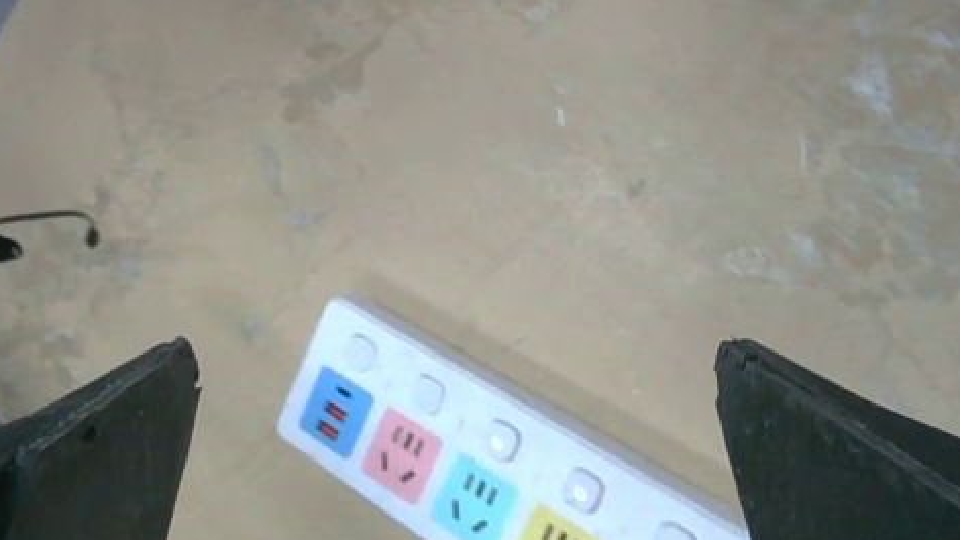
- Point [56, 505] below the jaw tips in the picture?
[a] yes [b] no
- a
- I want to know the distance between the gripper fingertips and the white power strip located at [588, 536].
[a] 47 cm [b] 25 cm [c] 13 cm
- b
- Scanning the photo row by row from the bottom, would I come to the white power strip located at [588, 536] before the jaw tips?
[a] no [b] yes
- b
